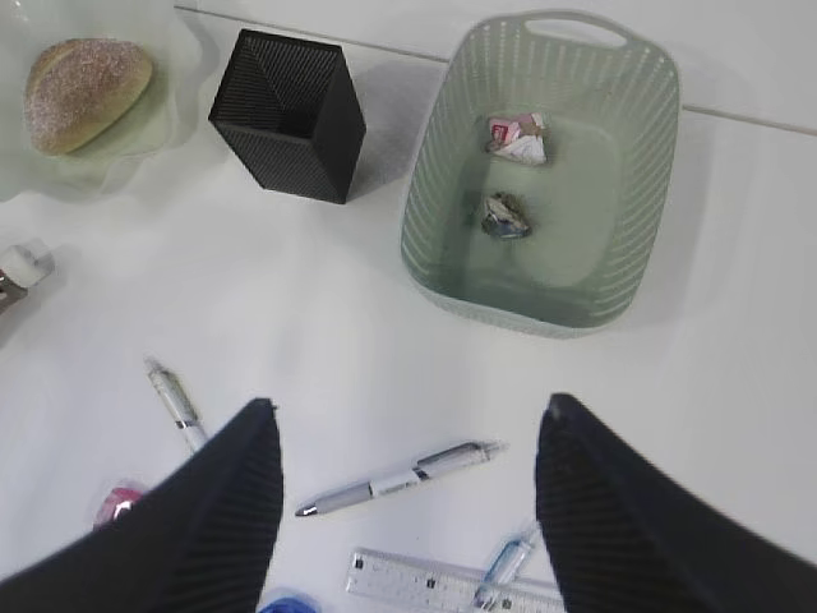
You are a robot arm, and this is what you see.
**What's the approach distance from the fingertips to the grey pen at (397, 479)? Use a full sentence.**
Counting only the direction the gripper points, the grey pen at (397, 479) is ahead of the jaw tips by 23.6 centimetres.

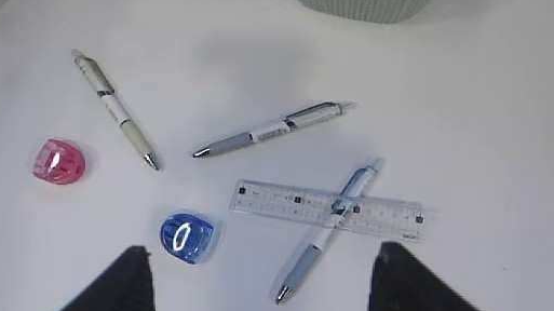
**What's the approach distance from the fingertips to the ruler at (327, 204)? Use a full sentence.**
Counting only the direction the gripper points, the ruler at (327, 204) is ahead of the jaw tips by 28.5 centimetres.

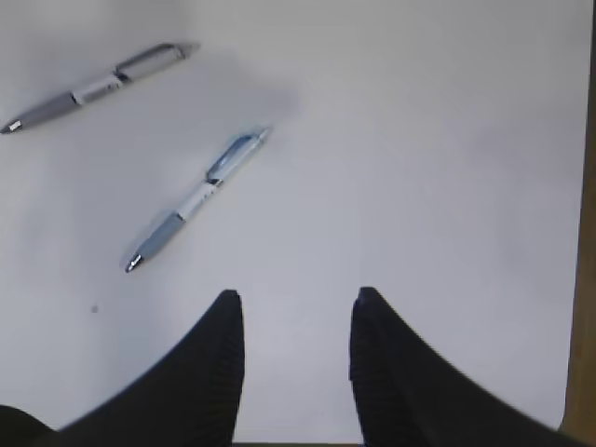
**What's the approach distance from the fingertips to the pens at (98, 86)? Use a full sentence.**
Counting only the direction the gripper points, the pens at (98, 86) is ahead of the jaw tips by 23.8 centimetres.

